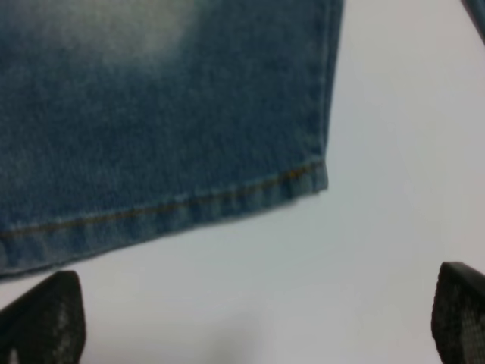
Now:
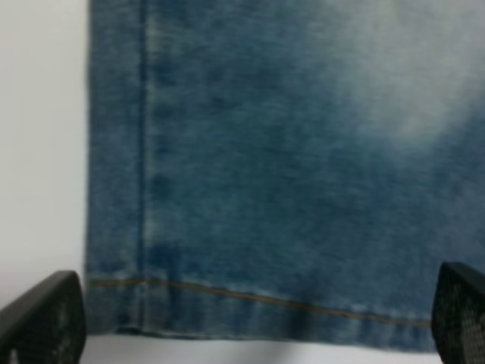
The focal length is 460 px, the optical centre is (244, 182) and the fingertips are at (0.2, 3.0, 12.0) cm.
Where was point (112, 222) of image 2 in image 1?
out of view
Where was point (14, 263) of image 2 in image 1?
out of view
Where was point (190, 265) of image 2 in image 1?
[13, 215]
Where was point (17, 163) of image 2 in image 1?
out of view
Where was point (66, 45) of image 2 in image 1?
out of view
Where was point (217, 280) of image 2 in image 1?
[43, 219]
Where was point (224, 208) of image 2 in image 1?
[18, 163]
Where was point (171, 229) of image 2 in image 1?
out of view
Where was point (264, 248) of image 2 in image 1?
[71, 181]
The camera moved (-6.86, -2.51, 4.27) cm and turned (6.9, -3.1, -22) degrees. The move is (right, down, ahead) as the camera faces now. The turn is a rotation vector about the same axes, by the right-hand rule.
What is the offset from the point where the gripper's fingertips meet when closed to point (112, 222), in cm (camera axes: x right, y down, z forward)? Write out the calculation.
In image 1: out of view, so can't triangulate
Estimated depth ≈ 13.9 cm
Right of the camera = (x − centre x) × depth / focal length = (112 − 244) × 13.9 / 460 = -4.0 cm
Down from the camera = (y − centre y) × depth / focal length = (222 − 182) × 13.9 / 460 = 1.2 cm
From the fingertips = (right, down, depth) − fingertips = (-4.0, 1.2, 13.9) − (0.2, 3.0, 12.0) = (-4.2, -1.8, 1.9) cm
Between the fingers? no
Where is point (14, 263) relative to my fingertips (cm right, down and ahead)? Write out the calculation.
In image 1: out of view, so can't triangulate
Estimated depth ≈ 13.7 cm
Right of the camera = (x − centre x) × depth / focal length = (14 − 244) × 13.7 / 460 = -6.8 cm
Down from the camera = (y − centre y) × depth / focal length = (263 − 182) × 13.7 / 460 = 2.4 cm
From the fingertips = (right, down, depth) − fingertips = (-6.8, 2.4, 13.7) − (0.2, 3.0, 12.0) = (-7.0, -0.6, 1.7) cm
Between the fingers? no
